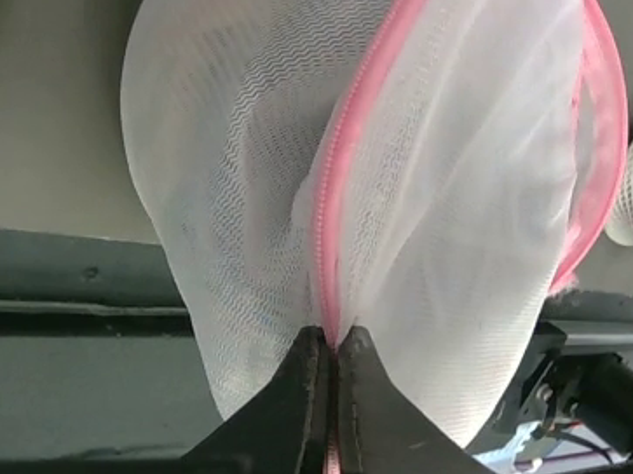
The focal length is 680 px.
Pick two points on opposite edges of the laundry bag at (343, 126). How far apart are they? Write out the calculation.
Real size ≈ 16.2 cm
Edge pixels: (123, 102), (622, 158)
Size in pixels = sqrt((622 - 123)^2 + (158 - 102)^2) = 502 px
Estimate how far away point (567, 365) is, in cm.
54.1
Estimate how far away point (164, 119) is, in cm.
18.0
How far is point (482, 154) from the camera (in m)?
0.185
